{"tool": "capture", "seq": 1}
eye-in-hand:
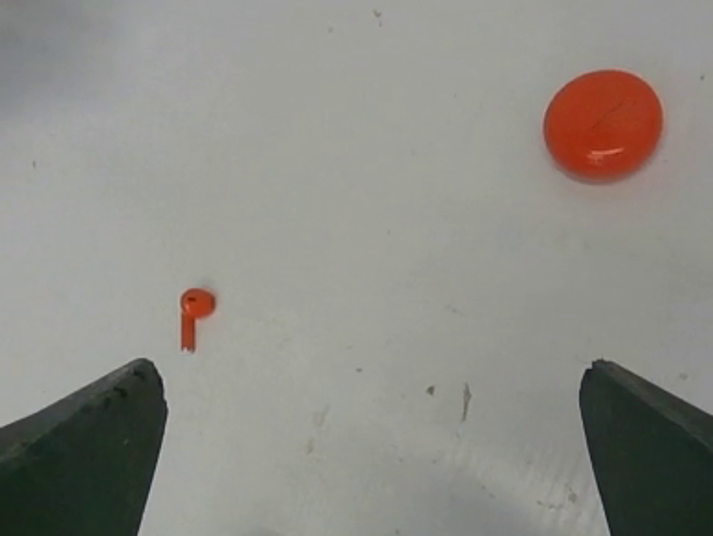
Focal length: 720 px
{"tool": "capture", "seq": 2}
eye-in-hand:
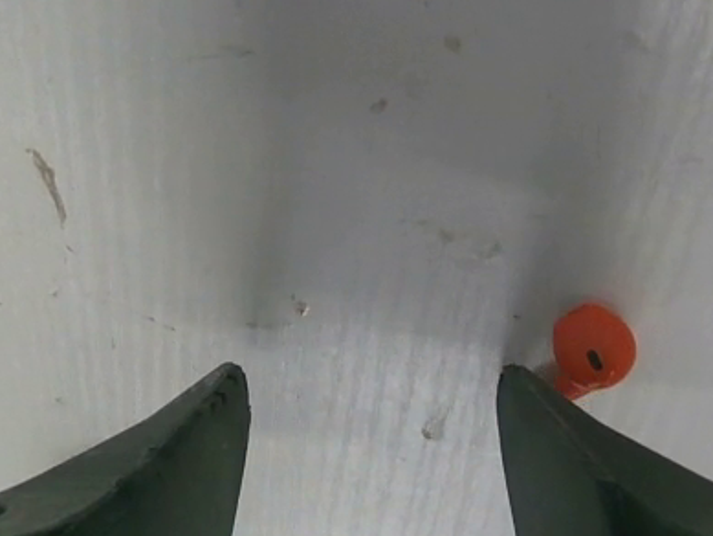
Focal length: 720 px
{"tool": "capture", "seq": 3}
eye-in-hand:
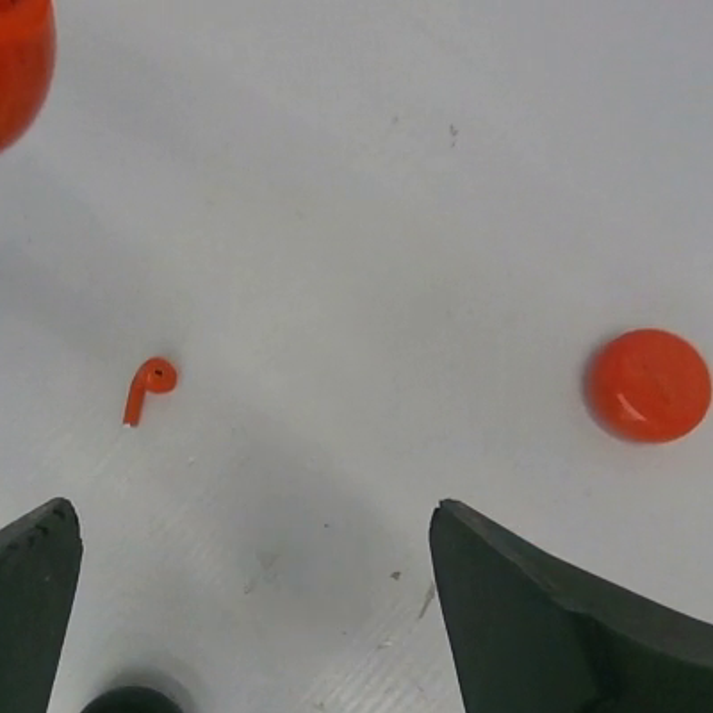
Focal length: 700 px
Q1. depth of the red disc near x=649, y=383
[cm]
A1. 28.6

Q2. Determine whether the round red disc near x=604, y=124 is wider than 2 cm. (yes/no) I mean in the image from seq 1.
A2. Yes

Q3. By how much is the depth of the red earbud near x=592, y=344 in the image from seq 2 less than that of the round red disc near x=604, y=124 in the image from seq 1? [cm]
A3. 15.6

